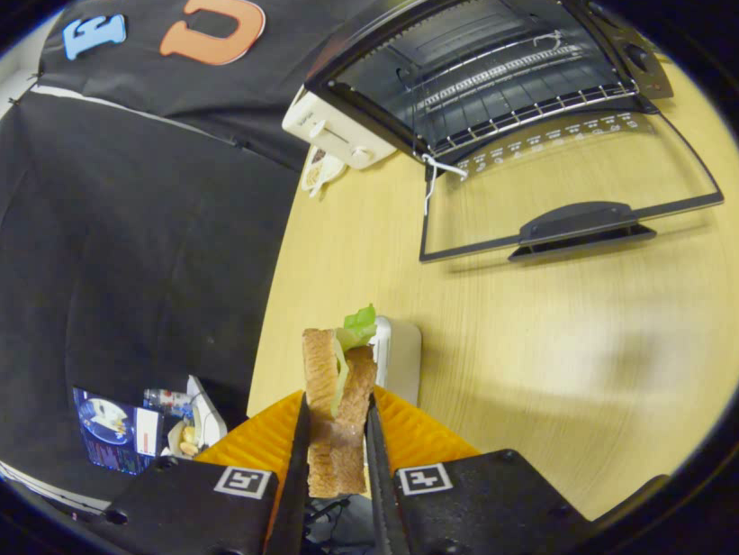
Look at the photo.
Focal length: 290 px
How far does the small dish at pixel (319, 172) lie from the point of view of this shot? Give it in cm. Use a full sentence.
By my estimate, the small dish at pixel (319, 172) is 54.5 cm from the camera.
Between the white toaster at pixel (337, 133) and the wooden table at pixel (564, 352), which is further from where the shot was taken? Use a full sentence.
As for the wooden table at pixel (564, 352) and the white toaster at pixel (337, 133), the farther away is the white toaster.
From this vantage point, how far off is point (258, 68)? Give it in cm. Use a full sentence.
The distance between the lens and point (258, 68) is 53.8 cm.
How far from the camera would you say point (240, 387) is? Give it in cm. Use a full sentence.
The depth of point (240, 387) is 95.1 cm.
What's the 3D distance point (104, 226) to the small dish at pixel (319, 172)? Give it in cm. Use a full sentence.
The vector from point (104, 226) to the small dish at pixel (319, 172) has a length of 73.4 cm.
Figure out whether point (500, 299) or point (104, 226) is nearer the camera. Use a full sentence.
Looking at point (104, 226) and point (500, 299), the camera sits closer to point (500, 299).
